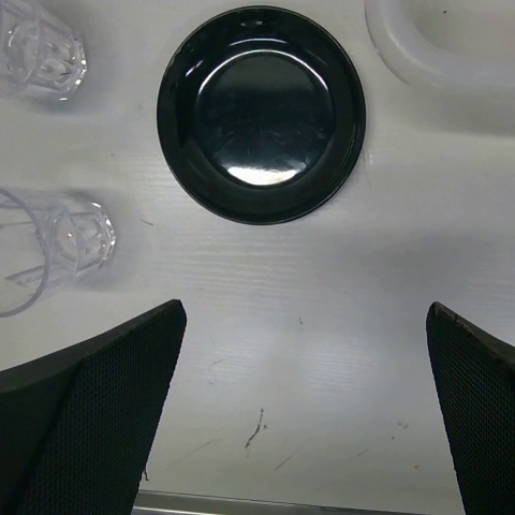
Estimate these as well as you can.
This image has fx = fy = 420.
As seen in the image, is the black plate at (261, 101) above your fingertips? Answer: Yes.
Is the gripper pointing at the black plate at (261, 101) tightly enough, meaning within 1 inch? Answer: No
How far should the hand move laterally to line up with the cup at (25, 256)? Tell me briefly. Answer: Approximately 9.4 inches to the left.
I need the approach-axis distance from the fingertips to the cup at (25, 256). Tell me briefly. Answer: About 5.4 inches, forward only.
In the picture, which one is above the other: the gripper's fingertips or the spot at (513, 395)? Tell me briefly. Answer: The gripper's fingertips appear above the spot at (513, 395) in the picture.
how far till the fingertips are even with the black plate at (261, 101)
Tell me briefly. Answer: 8.0 inches forward.
